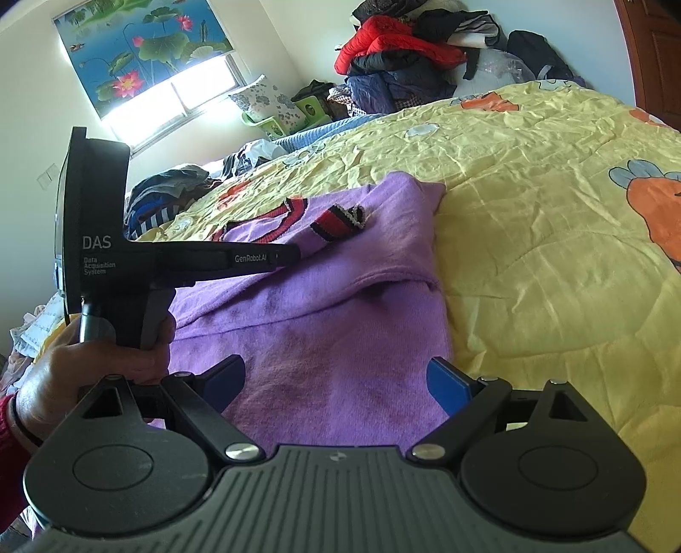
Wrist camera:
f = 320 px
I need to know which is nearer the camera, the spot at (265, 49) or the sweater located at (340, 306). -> The sweater located at (340, 306).
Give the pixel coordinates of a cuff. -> (338, 223)
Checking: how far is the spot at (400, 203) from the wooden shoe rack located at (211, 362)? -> Not in the image.
